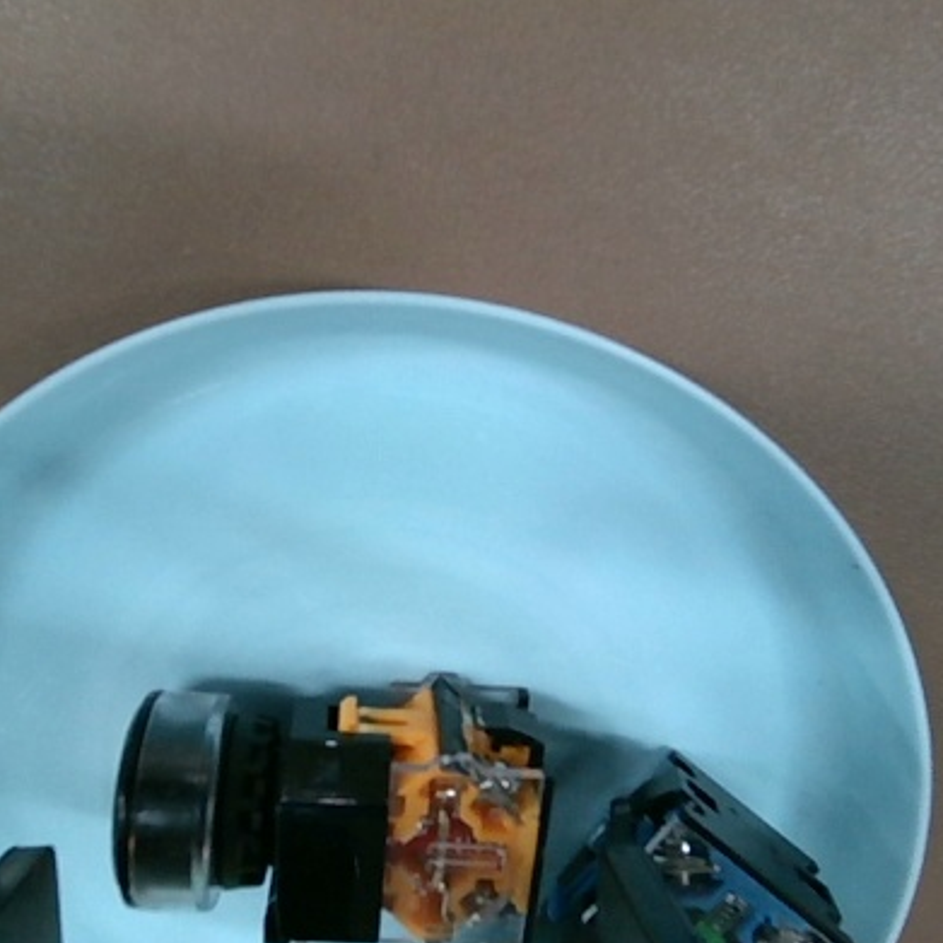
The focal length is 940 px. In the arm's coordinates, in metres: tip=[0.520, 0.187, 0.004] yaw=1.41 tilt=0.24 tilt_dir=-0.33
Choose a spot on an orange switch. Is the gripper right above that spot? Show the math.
Orange switch: at (336, 818)
Where the gripper would land: (332, 862)
Offset right in the picture ~ 0.003 m
Offset up in the picture ~ 0.021 m
Picture right, in the arm's axes = (cos(yaw), sin(yaw)) = (cos(1.41), sin(1.41)) = (0.160, 0.987)
Picture up, in the arm's axes = (-sin(yaw), cos(yaw)) = (-0.987, 0.160)
Move = offset right * picture right + offset up * picture up = 0.003 * (0.160, 0.987) + 0.021 * (-0.987, 0.160) = (-0.020, 0.006) m
New position = tip + move = (0.520, 0.187) + (-0.020, 0.006) = (0.500, 0.193) m
Length of the move = sqrt((-0.020)**2 + 0.006**2) = 0.021 m
Lined up (within 0.02 m)? 0.021 >= 0.02, so no
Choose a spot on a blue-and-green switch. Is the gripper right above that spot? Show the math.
Blue-and-green switch: at (727, 881)
Where the gripper would land: (332, 862)
Offset right in the picture ~ 0.066 m
Offset up in the picture ~ 0.004 m
Picture right, in the arm's axes = (cos(yaw), sin(yaw)) = (cos(1.41), sin(1.41)) = (0.160, 0.987)
Picture up, in the arm's axes = (-sin(yaw), cos(yaw)) = (-0.987, 0.160)
Move = offset right * picture right + offset up * picture up = 0.066 * (0.160, 0.987) + 0.004 * (-0.987, 0.160) = (0.007, 0.066) m
New position = tip + move = (0.520, 0.187) + (0.007, 0.066) = (0.527, 0.253) m
Length of the move = sqrt(0.007**2 + 0.066**2) = 0.066 m
Lined up (within 0.02 m)? 0.066 >= 0.02, so no
